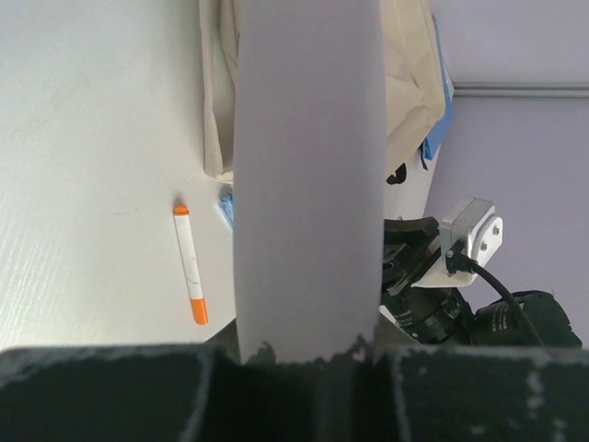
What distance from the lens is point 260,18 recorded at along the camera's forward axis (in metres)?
0.068

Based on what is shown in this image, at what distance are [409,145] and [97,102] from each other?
47.0cm

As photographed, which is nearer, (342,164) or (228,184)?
(342,164)

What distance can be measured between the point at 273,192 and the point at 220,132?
284 mm

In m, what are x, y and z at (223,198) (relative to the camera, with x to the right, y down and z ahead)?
(-0.069, -0.022, 0.394)

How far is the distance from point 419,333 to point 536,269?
629mm

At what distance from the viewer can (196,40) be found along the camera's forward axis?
339 mm

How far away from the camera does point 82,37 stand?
27.0 centimetres

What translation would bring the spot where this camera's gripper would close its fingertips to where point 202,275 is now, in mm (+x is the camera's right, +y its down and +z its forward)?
(-98, 35, 244)

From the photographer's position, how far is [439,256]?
312 millimetres

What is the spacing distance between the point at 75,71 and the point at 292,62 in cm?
26.2

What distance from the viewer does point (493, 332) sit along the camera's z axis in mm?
298

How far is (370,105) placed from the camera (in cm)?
6.5

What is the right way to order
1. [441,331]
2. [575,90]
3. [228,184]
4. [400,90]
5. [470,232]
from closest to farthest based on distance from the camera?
[470,232], [441,331], [228,184], [400,90], [575,90]

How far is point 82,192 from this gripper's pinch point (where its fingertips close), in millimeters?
213

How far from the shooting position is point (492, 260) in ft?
2.823

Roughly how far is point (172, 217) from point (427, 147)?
2.063 ft

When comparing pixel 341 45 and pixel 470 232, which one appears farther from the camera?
pixel 470 232

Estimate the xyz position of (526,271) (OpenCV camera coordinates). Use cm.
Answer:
(50.2, 10.8, 82.0)

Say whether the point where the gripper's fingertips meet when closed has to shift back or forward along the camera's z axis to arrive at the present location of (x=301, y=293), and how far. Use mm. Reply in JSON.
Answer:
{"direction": "back", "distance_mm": 88}

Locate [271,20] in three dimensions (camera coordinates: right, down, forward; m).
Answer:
(-0.004, -0.034, 0.067)

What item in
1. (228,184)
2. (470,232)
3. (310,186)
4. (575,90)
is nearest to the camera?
(310,186)

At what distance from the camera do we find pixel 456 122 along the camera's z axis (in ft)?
3.199

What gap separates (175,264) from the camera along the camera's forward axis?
36.5 centimetres

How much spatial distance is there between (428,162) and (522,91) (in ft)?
0.938

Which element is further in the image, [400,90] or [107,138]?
[400,90]

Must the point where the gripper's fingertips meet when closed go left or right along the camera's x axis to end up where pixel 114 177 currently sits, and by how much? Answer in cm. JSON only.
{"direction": "left", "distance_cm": 14.2}
